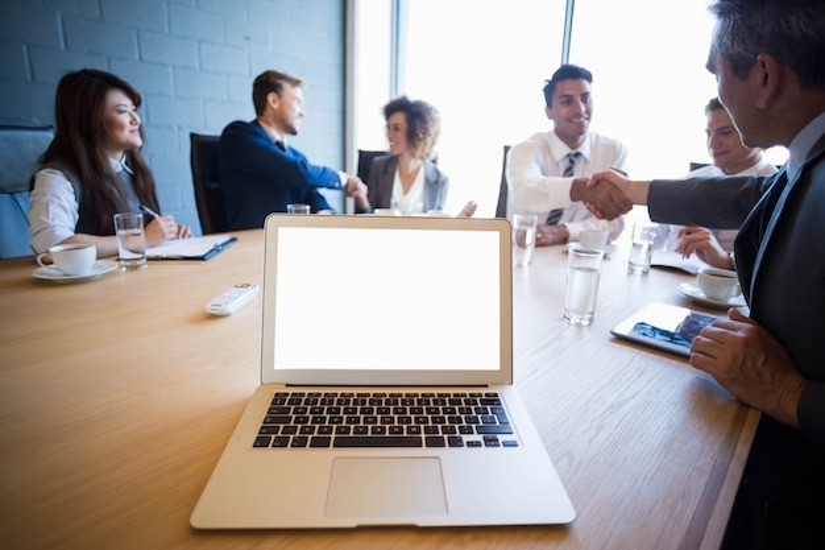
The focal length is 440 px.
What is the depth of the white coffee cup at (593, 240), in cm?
145.9
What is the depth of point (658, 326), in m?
0.876
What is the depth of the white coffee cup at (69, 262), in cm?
106.9
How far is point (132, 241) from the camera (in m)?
1.238
